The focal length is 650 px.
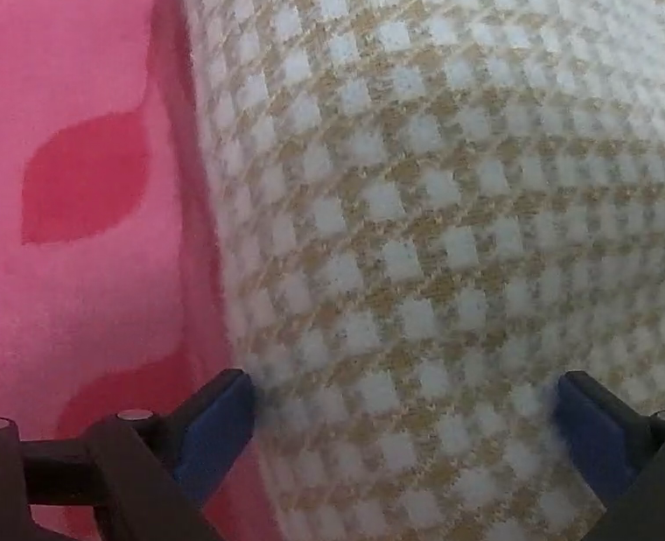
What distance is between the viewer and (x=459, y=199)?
0.142 metres

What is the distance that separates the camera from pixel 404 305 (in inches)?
5.50

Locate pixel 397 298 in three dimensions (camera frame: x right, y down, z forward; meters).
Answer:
(0.014, 0.006, 0.140)

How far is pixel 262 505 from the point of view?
0.168 meters

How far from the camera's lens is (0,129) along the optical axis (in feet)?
0.650

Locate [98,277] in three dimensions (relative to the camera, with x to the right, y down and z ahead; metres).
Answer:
(-0.070, 0.003, 0.187)

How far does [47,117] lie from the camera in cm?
20.5

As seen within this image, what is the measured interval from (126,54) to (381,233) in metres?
0.138

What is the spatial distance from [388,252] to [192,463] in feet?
0.208

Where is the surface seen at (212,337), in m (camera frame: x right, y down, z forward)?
(-0.035, 0.020, 0.188)

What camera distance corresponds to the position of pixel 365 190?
5.76 inches

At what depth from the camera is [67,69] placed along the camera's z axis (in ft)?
0.704

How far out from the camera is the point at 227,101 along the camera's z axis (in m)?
0.169

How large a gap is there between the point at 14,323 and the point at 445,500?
0.422 ft

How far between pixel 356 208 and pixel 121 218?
8.8cm

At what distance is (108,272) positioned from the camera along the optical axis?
188 millimetres
